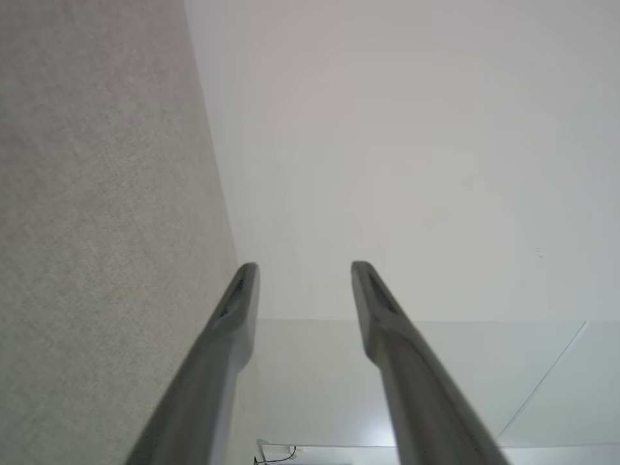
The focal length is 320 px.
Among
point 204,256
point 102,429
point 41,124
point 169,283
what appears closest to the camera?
point 41,124

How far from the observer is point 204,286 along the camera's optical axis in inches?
13.41

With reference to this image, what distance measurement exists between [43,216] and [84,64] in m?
0.09

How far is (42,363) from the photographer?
5.88 inches

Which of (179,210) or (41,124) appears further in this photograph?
(179,210)

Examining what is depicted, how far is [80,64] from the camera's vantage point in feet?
0.54

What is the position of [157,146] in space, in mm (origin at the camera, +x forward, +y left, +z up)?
(243, 119, 67)

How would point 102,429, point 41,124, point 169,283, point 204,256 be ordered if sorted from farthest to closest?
1. point 204,256
2. point 169,283
3. point 102,429
4. point 41,124

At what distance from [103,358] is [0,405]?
6.0cm

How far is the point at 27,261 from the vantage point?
0.14m

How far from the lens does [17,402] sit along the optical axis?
0.14 m

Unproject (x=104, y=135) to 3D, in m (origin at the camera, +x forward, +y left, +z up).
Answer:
(0.185, 0.123, 0.058)

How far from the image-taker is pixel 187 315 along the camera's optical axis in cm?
29.7

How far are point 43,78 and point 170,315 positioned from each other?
0.626 feet

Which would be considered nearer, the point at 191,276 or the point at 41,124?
the point at 41,124

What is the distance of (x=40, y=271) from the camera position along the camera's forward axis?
0.15 meters

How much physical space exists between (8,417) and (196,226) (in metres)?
0.21

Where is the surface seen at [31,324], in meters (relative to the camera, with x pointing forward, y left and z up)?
(0.144, 0.130, -0.043)

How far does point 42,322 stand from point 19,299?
0.71 inches

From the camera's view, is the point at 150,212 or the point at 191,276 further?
the point at 191,276

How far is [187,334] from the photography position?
11.73 inches

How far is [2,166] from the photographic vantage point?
0.13m

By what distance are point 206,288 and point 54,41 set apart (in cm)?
25.4
